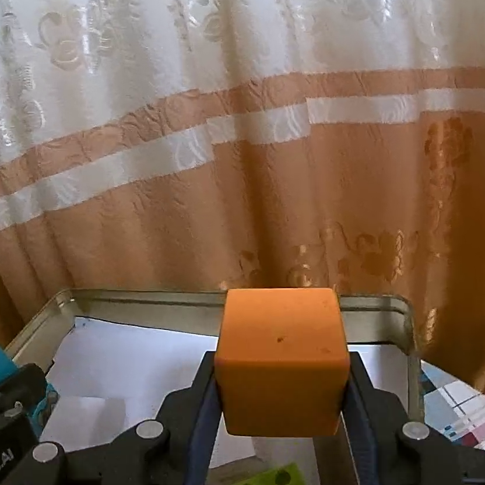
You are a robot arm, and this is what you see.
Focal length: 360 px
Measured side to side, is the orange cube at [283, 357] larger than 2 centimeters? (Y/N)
Y.
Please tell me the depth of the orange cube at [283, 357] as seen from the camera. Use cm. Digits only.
9.9
